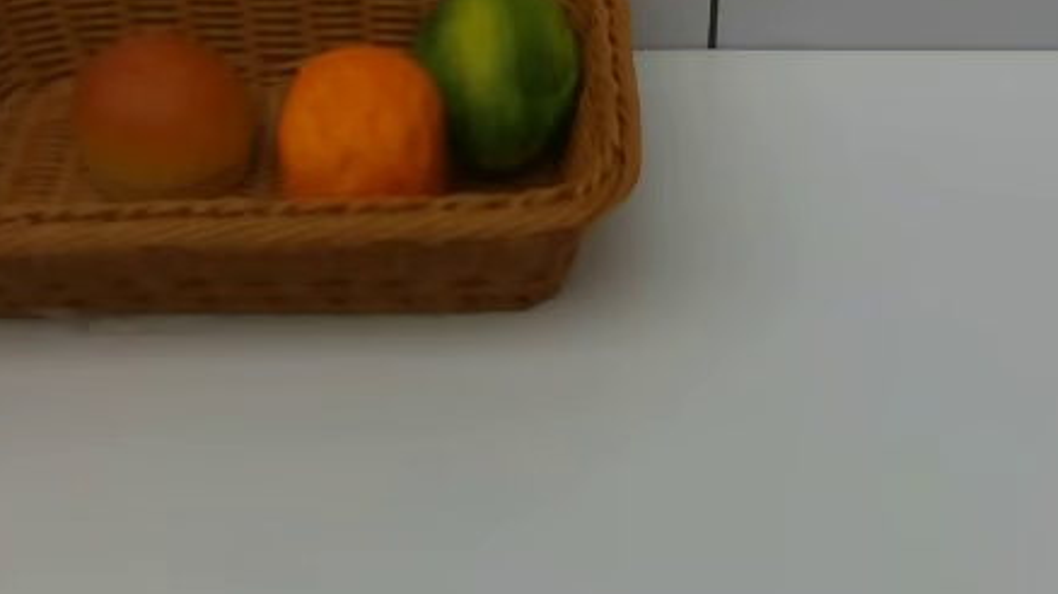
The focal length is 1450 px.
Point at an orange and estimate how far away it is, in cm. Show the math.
Position in the image: (358, 134)
Edges: (281, 121), (443, 121)
Size in pixels = 443 - 281 = 162 px
Real size ≈ 5.5 cm
Depth = focal length · real size / size in pixels = 1450 · 5.5 / 162 = 49.2 cm
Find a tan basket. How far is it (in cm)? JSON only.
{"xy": [477, 252], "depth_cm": 50.0}
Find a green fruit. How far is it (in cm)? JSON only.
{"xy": [498, 42], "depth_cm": 53.7}
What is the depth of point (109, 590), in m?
0.458
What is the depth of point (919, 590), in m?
0.456
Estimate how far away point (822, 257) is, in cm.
56.4
